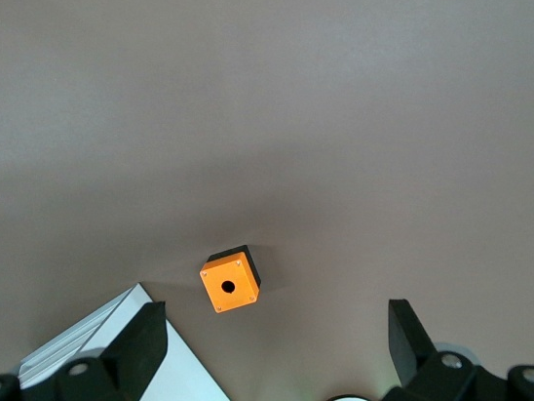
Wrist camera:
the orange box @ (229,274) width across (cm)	8.7
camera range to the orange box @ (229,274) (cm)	59.9
